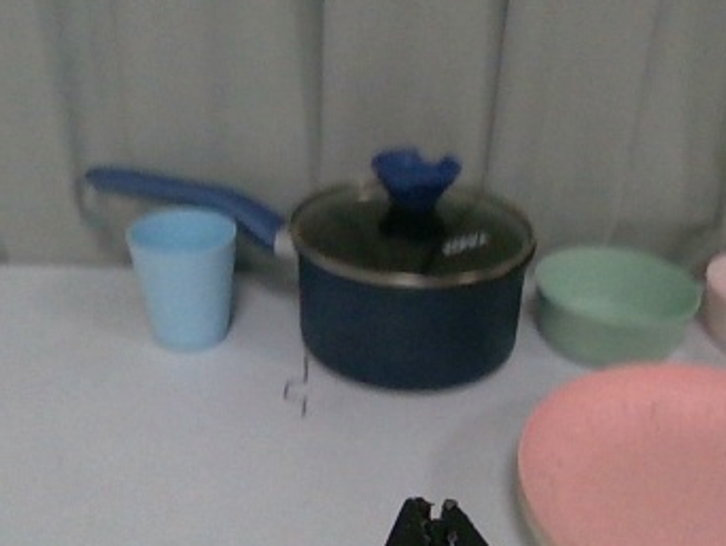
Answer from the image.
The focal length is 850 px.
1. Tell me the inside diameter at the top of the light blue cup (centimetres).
6.9
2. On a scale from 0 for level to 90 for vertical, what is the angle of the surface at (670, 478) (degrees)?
1
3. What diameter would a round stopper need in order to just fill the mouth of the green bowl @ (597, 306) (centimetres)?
11.3
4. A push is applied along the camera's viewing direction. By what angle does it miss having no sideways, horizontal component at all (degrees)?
62
